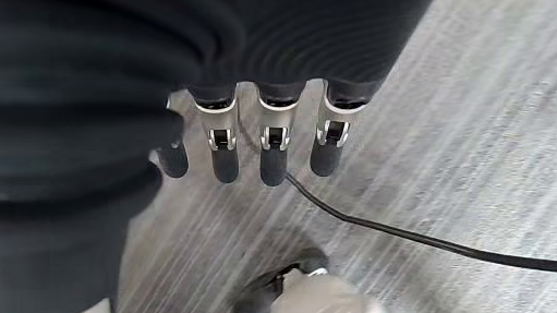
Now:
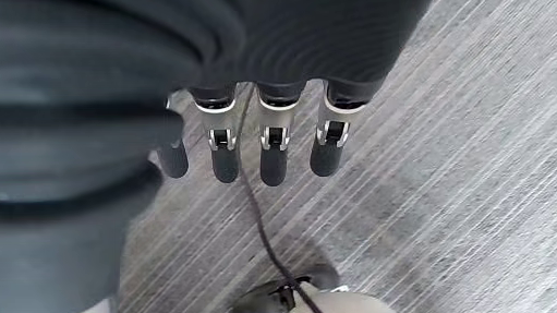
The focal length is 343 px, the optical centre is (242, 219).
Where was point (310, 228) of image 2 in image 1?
[292, 216]
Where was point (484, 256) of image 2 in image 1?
[461, 214]
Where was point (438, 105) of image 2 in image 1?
[392, 76]
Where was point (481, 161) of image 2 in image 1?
[442, 123]
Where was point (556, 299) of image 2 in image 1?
[537, 241]
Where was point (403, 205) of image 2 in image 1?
[376, 179]
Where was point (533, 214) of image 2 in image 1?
[501, 165]
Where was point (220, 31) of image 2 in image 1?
on the gripper
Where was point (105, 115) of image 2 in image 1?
on the gripper
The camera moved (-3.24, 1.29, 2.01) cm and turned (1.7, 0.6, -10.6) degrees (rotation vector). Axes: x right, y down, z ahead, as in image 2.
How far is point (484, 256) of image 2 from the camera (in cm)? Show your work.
Match in image 1: (461, 214)
Lens distortion: small
Without the rotation = (461, 214) rotated by (-1.7, -0.6, 10.6) degrees = (453, 264)
Parallax in x = 453 - 484 = -31 px
Pixels from centre = 453 - 242 = 211 px
Depth = (focal length · move right - pixels from centre · move ahead) / parallax = (343 · (-3.24) - 211 · 2.01) / (-31) = (-1111.32 - 424.11) / (-31) = -1535.43 / (-31) = 49.5 cm
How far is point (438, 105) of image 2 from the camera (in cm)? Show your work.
Match in image 1: (392, 76)
Lens distortion: small
Without the rotation = (392, 76) rotated by (-1.7, -0.6, 10.6) degrees = (409, 117)
Parallax in x = 409 - 438 = -29 px
Pixels from centre = 409 - 242 = 167 px
Depth = (focal length · move right - pixels from centre · move ahead) / parallax = (343 · (-3.24) - 167 · 2.01) / (-29) = (-1111.32 - 335.67) / (-29) = -1446.99 / (-29) = 49.9 cm
